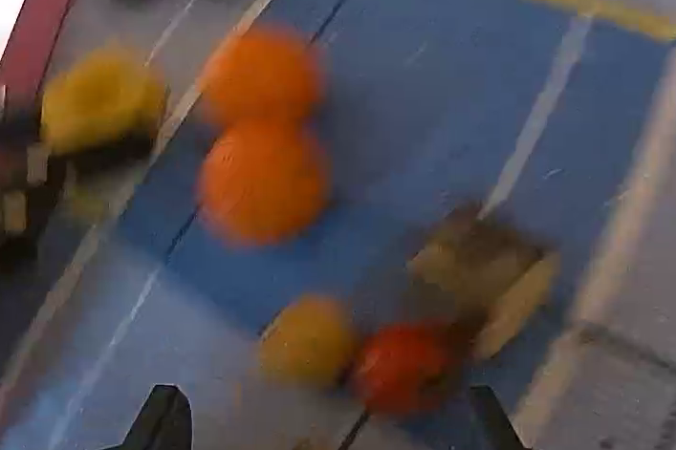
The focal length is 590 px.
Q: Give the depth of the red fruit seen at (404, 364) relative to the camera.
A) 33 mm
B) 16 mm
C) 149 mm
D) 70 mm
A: C) 149 mm
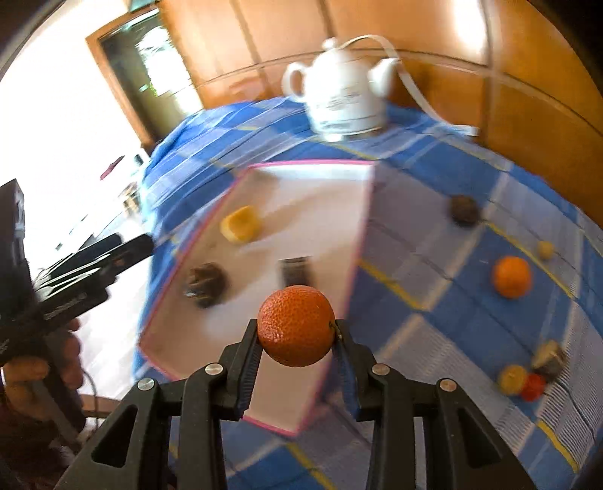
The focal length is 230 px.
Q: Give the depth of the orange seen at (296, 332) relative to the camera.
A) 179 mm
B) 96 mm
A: B) 96 mm
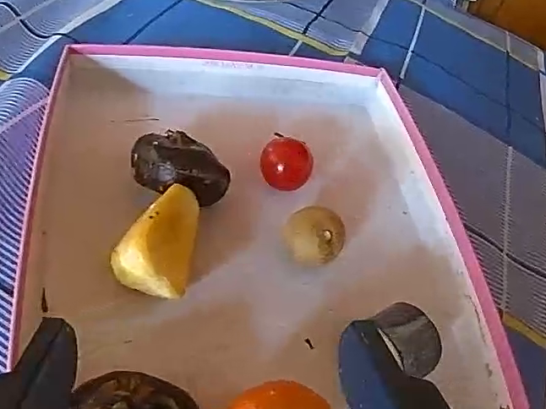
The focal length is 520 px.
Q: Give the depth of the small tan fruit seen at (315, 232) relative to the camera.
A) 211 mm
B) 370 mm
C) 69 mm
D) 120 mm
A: A) 211 mm
